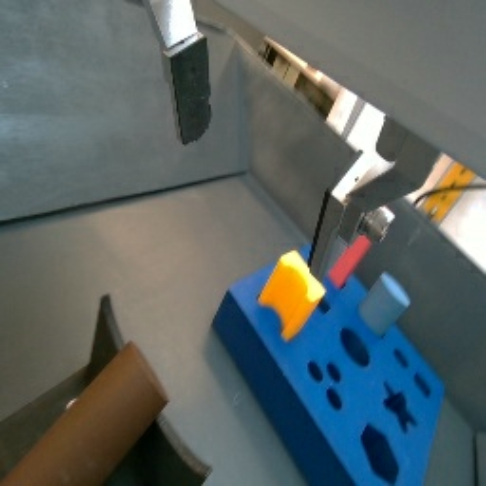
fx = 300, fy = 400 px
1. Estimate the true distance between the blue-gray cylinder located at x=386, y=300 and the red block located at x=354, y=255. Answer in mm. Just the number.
59
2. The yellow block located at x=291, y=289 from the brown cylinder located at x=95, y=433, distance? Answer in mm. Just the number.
209
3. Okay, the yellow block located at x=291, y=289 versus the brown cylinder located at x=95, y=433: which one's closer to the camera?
brown cylinder
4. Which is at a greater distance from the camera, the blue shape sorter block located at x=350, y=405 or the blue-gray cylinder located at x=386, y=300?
blue-gray cylinder
